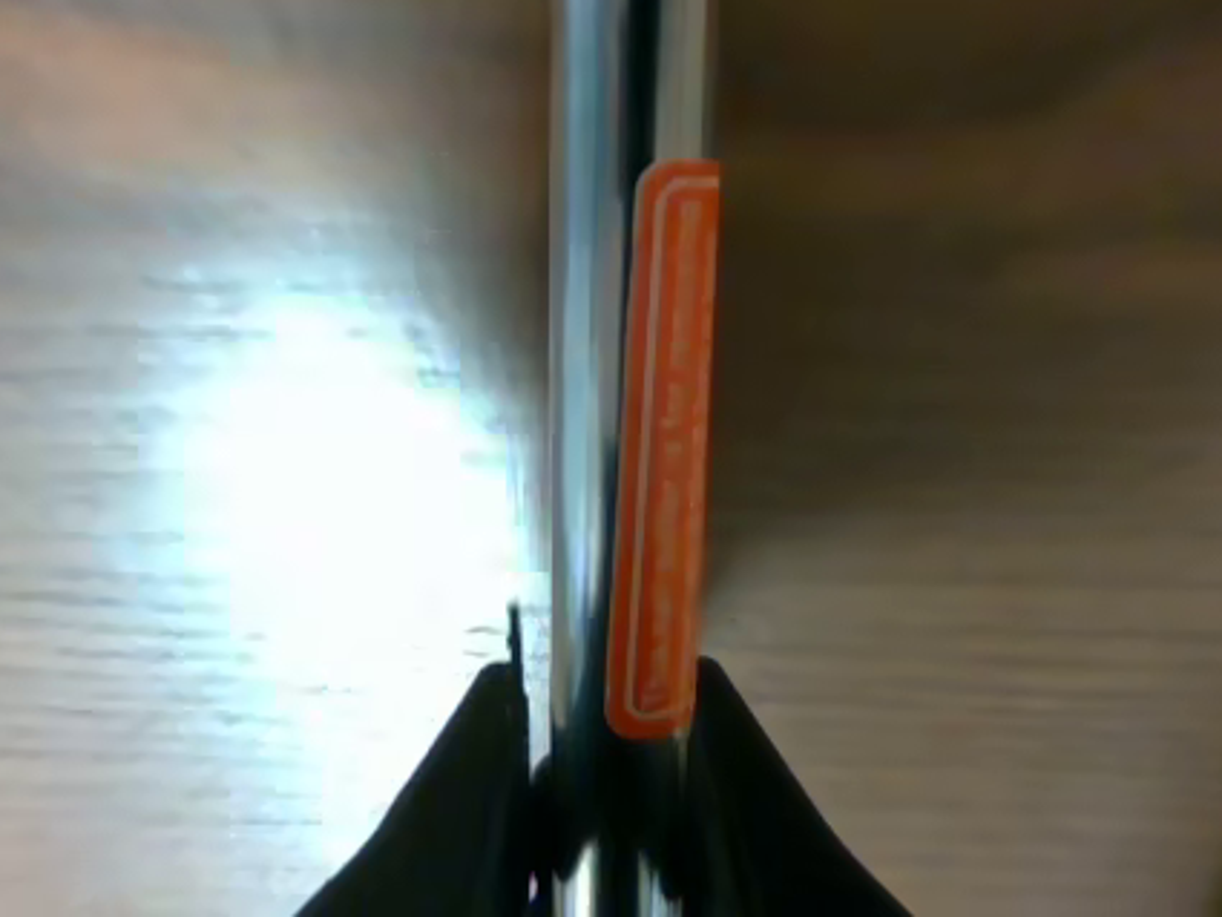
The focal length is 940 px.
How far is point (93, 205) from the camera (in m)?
0.096
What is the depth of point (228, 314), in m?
0.101
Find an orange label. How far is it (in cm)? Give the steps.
Location: (659, 544)
Endpoints: (649, 738), (677, 161)
Size in pixels = sqrt((677 - 649)**2 + (738 - 161)**2) = 578 px
Real size ~ 4.0 cm
Distance = focal length * real size / size in pixels = 940 * 4.0 / 578 = 6.5 cm
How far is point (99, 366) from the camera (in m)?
0.104
